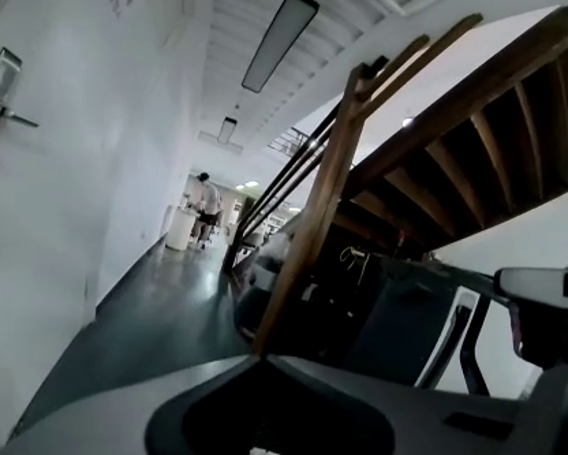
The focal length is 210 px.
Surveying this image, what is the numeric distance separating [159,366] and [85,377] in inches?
16.44

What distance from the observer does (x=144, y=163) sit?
1382mm

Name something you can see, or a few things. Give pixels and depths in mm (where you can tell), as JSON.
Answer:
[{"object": "person", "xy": [209, 200]}, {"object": "wooden stair rail", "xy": [316, 202], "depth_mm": 1335}]

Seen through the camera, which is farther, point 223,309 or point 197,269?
point 197,269

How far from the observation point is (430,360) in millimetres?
533

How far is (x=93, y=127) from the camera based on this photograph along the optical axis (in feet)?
1.93

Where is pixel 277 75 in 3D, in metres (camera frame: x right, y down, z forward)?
(-0.028, -1.708, 2.096)

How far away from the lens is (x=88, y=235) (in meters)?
0.78

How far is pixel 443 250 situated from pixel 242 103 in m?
3.17

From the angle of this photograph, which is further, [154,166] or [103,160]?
[154,166]

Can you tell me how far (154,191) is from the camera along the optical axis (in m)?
2.05

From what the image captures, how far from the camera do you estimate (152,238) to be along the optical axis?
2.65 metres

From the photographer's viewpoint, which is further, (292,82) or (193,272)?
(193,272)

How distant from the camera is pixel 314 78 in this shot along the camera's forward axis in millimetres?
1975

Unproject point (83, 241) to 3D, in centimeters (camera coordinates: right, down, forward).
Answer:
(-97.7, 3.6, 74.2)

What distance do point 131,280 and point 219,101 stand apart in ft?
9.38

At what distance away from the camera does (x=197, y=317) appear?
1.60 meters

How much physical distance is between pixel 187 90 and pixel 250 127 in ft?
6.09
